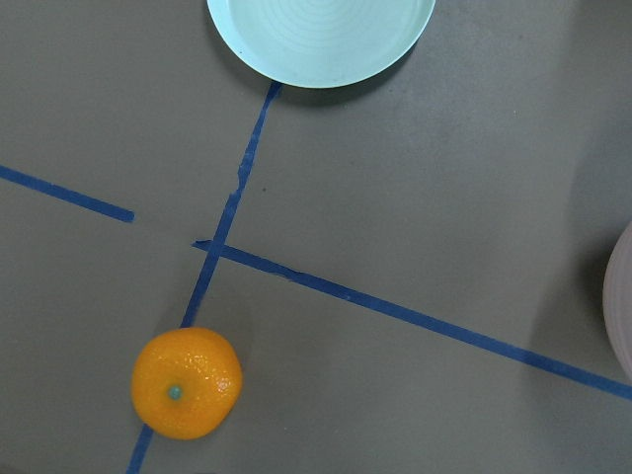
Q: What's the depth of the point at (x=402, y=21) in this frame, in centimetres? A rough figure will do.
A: about 36 centimetres
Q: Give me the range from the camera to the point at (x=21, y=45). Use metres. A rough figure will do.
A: about 0.39 metres
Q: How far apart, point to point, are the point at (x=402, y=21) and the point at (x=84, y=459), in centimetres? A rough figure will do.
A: about 43 centimetres
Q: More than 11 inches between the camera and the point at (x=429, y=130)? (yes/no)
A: yes
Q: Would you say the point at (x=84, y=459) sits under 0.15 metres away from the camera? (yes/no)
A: no
